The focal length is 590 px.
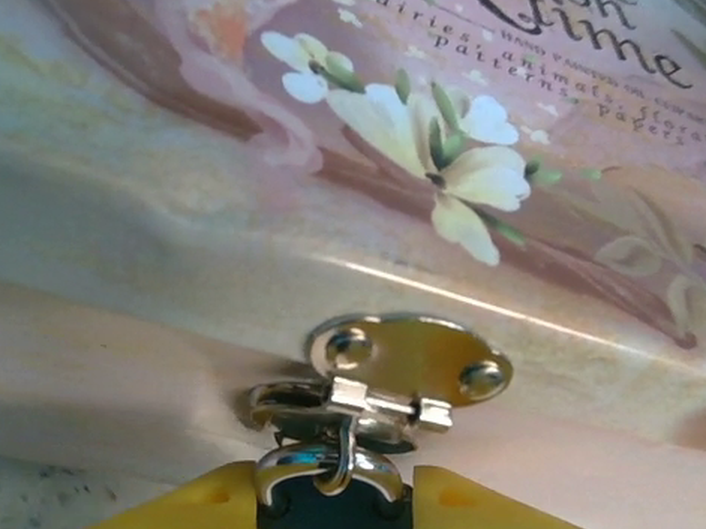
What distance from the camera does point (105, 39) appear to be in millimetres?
64

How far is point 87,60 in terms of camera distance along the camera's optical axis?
0.061m

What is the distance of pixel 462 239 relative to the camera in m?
0.064

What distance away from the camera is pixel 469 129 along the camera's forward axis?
0.076 m

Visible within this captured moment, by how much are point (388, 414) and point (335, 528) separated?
0.065 feet

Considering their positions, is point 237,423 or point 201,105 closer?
point 201,105

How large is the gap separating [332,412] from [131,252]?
1.30 inches

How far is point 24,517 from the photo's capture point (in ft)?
0.426

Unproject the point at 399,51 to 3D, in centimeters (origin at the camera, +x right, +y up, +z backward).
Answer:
(0.6, 2.9, -8.0)

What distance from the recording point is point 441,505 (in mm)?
76

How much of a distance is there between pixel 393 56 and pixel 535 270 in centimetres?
3.5

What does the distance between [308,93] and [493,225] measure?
2.6 cm

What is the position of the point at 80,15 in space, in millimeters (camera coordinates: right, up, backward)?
(-31, 28, -65)

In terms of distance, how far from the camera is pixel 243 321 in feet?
0.210

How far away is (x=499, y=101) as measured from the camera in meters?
0.082

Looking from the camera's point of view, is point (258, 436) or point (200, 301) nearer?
point (200, 301)

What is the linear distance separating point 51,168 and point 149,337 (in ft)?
0.101

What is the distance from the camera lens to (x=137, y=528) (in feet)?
0.224

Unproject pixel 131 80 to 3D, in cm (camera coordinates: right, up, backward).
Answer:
(-2.4, 2.0, -6.1)

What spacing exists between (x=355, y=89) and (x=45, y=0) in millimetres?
37

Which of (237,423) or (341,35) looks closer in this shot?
(341,35)
